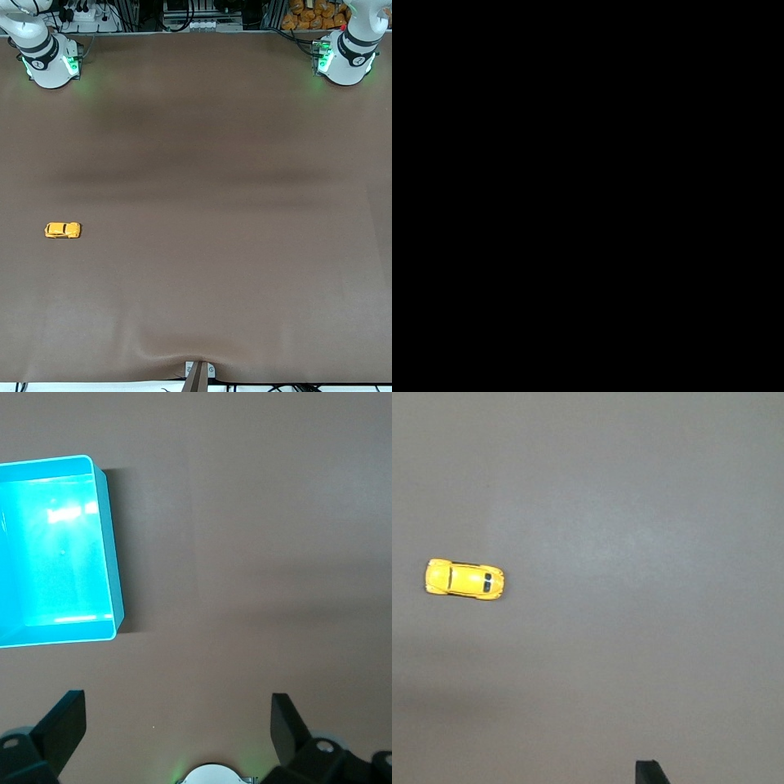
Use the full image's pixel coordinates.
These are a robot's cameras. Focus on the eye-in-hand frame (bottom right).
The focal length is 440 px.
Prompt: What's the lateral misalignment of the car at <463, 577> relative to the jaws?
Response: left: 8.1 cm

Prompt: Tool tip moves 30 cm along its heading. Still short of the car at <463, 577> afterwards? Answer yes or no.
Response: yes

